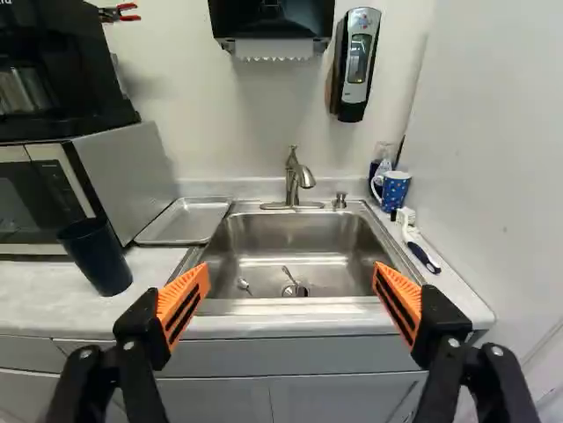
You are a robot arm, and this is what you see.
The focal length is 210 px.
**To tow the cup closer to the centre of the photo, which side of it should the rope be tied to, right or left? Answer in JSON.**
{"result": "right"}

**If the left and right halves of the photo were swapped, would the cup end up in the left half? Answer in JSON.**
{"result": "no"}

